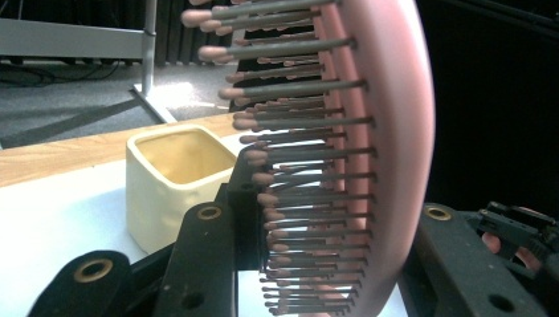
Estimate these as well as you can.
1. Of the point at x=133, y=89 and the point at x=1, y=145, which sits deeper in the scene?
the point at x=133, y=89
2. what depth is the point at x=105, y=182 at
Round it.
approximately 14 inches
3. Of the two, the point at x=526, y=134 and the point at x=515, y=210, which is closest to the camera?
the point at x=515, y=210
